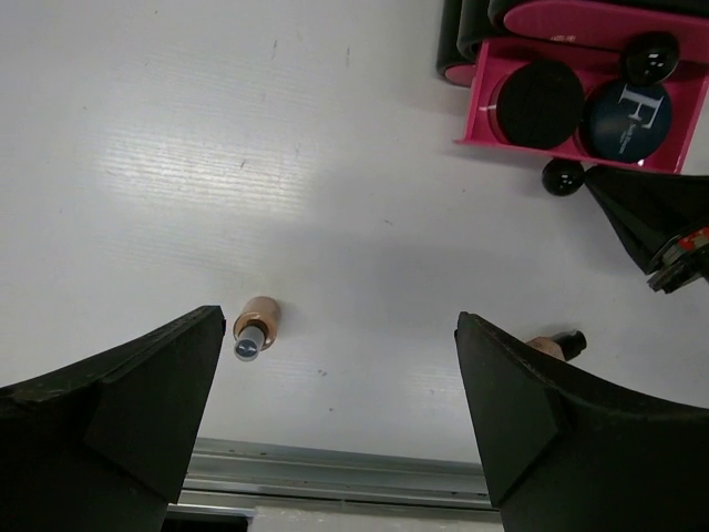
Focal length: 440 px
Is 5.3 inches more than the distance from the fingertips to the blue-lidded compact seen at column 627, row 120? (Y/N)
N
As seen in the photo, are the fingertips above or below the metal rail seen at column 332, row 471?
above
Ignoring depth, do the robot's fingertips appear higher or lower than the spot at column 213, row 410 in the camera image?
higher
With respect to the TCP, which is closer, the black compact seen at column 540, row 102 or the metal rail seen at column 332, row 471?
the black compact
